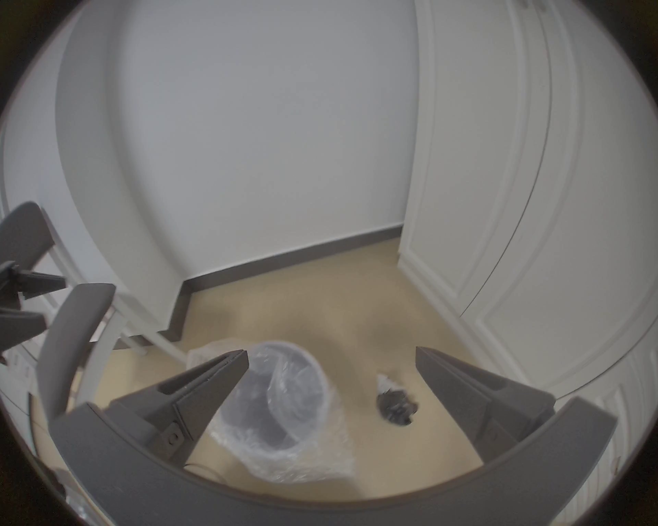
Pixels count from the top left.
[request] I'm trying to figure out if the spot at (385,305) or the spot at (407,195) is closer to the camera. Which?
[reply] The spot at (385,305) is the nearer one.
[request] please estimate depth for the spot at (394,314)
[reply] The spot at (394,314) sits about 64.3 centimetres away.
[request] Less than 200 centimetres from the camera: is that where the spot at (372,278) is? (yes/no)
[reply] Yes
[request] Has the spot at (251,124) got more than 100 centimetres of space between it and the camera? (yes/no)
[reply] No
